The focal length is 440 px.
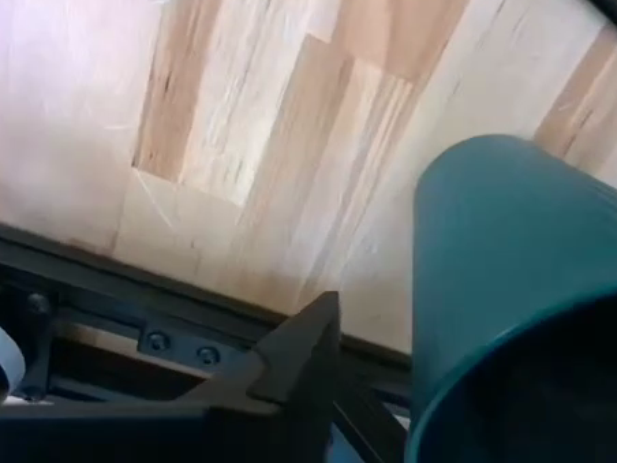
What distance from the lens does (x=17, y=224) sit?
0.182 meters

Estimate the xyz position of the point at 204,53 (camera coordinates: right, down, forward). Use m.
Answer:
(-0.033, -0.057, 0.146)

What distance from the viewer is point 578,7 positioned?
0.131 m

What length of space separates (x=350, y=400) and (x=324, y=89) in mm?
115

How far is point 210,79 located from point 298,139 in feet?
0.113

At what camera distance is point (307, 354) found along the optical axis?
74mm

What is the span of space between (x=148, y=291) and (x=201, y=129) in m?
0.068

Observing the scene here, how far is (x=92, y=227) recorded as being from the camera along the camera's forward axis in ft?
0.593

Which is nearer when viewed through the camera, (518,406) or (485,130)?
(518,406)

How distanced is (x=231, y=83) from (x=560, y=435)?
5.30 inches

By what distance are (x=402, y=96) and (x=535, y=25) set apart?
4.8 cm

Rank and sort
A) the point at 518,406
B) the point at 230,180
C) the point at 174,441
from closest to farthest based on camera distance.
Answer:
the point at 174,441, the point at 518,406, the point at 230,180

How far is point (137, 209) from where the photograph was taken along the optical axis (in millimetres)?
176

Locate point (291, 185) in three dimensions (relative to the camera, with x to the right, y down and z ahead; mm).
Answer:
(-6, -17, 168)

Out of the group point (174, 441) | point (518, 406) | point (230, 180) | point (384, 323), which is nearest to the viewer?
point (174, 441)

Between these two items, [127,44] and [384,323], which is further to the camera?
[384,323]

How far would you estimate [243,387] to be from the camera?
0.209 ft

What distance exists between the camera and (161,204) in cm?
17.4

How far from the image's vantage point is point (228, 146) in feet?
0.529

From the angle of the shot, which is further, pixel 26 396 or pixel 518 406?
pixel 26 396

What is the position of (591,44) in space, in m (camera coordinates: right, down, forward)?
(0.094, -0.062, 0.136)

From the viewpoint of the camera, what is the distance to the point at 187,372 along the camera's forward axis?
0.216m

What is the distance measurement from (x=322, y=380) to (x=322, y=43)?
4.14 inches
